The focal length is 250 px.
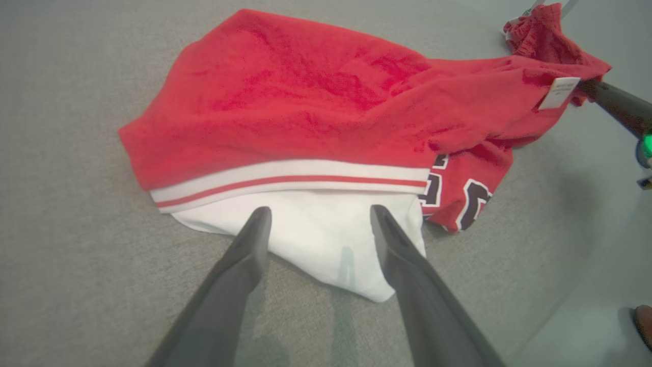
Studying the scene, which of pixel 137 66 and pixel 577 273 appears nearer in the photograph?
pixel 137 66

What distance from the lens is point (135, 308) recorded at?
0.119 metres

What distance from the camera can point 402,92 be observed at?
0.168 metres

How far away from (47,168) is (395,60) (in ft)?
0.741

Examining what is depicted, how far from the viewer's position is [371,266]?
14.9cm

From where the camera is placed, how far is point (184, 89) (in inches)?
5.51

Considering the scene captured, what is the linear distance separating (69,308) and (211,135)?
10.6 cm

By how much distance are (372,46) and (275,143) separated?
0.097 m

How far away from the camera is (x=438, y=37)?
337 mm

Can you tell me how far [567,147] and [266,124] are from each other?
356 millimetres

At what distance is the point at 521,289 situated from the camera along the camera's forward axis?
0.189 meters

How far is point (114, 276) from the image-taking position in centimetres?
12.3

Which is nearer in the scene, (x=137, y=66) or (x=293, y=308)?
(x=293, y=308)

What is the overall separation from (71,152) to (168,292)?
10.6cm

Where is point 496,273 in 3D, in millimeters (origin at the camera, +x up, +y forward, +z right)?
(-60, 188, 130)

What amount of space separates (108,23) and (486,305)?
0.388 m

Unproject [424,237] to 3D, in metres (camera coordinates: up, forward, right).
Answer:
(-0.031, 0.180, 0.070)

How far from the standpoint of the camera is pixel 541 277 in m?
0.200

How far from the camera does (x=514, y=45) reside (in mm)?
380

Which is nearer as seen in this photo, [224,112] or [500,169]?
[224,112]

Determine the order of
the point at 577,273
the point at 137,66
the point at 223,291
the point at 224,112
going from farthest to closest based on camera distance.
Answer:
the point at 577,273
the point at 137,66
the point at 224,112
the point at 223,291

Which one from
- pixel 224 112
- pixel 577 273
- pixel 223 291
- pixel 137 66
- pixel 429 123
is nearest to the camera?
pixel 223 291

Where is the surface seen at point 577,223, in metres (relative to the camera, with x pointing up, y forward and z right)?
(-0.028, 0.240, 0.251)
